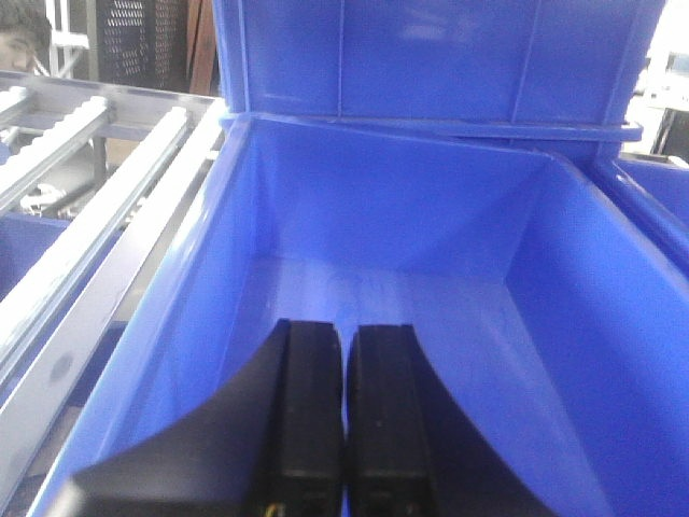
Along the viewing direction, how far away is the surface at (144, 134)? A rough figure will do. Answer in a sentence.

It's about 107 centimeters away.

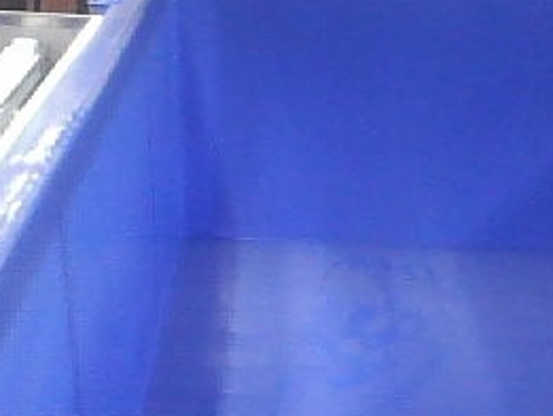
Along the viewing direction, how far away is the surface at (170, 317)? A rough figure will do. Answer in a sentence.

It's about 57 centimeters away.

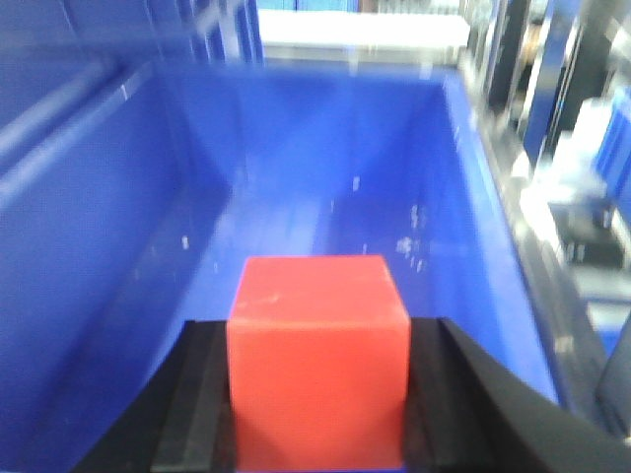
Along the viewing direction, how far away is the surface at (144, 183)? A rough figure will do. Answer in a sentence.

It's about 54 centimeters away.

